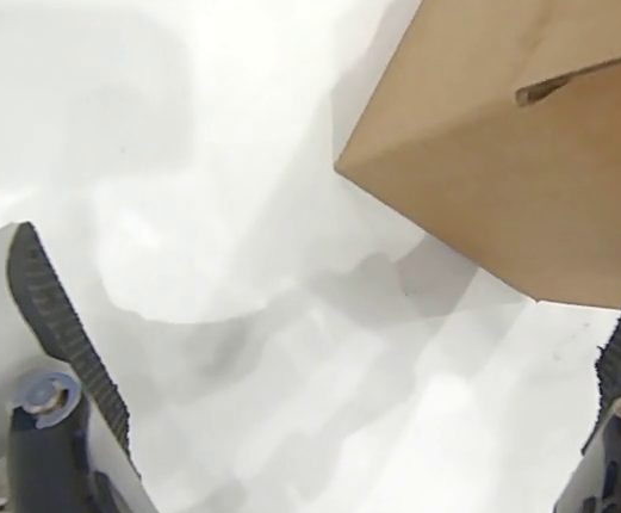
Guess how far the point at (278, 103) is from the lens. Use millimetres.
152 mm
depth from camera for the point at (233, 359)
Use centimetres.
15.1 cm
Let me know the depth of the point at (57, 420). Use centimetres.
7.6 cm
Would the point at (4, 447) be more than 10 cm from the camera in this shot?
no
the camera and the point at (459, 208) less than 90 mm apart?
no
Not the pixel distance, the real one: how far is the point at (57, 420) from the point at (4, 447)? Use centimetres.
1.1 cm
